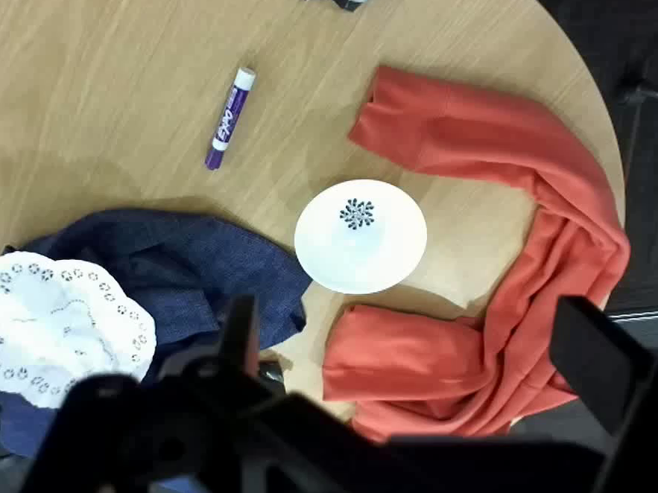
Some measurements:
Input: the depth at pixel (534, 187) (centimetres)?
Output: approx. 64.4 cm
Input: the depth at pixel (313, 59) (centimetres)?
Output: approx. 57.4 cm
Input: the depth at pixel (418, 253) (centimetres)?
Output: approx. 63.8 cm
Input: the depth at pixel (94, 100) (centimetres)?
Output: approx. 57.7 cm
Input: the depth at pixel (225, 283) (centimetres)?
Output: approx. 69.2 cm
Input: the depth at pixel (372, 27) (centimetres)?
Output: approx. 56.2 cm
